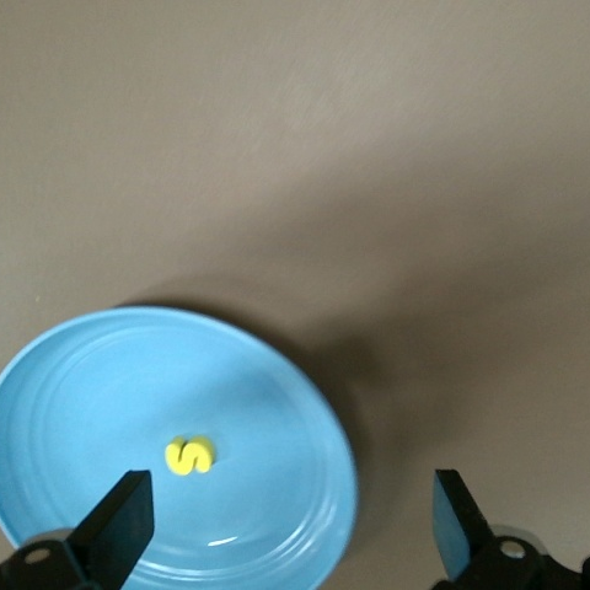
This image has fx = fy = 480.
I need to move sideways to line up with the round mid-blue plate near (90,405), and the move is 12 cm left.
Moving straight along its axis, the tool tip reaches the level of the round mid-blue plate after 9 cm.
